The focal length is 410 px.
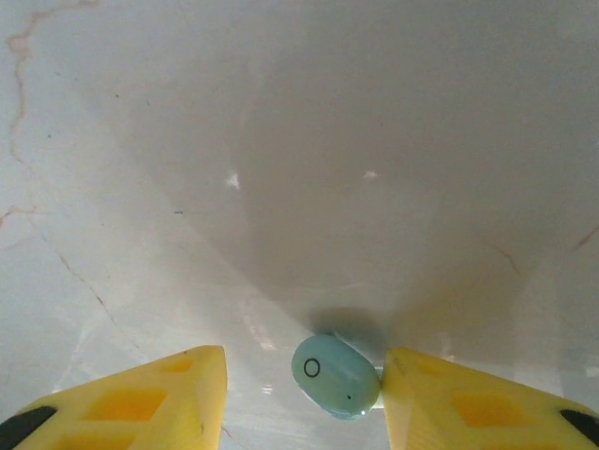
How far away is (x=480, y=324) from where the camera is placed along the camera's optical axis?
84 mm

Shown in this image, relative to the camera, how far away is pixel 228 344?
0.118m

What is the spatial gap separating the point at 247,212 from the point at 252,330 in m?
0.042

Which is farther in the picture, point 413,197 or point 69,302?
point 69,302

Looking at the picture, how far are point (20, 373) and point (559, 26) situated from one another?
23.9 centimetres

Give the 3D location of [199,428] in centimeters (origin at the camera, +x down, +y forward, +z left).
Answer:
(3.7, 7.4, 1.8)

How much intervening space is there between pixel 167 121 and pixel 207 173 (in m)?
0.012

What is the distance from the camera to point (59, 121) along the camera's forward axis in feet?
0.264

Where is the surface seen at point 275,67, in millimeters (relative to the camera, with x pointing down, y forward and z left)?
(-24, 61, 4)

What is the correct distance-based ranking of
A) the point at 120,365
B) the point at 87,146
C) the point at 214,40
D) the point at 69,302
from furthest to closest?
the point at 120,365, the point at 69,302, the point at 87,146, the point at 214,40

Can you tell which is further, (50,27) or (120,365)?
(120,365)

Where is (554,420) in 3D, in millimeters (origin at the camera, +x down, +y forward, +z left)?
(30, 61, -38)

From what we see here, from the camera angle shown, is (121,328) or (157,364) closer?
(157,364)

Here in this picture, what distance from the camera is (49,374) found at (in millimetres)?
181

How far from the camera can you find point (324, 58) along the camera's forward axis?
0.058 meters

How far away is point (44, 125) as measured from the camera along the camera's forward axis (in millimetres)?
82

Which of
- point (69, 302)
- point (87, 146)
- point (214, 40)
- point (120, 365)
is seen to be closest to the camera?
point (214, 40)

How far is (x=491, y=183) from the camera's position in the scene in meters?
0.063

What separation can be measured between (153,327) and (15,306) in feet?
0.198

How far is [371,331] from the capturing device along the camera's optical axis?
0.312 feet

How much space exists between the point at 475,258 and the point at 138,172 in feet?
0.224

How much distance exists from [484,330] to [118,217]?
8.5 cm

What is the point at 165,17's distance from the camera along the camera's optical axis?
0.061 m
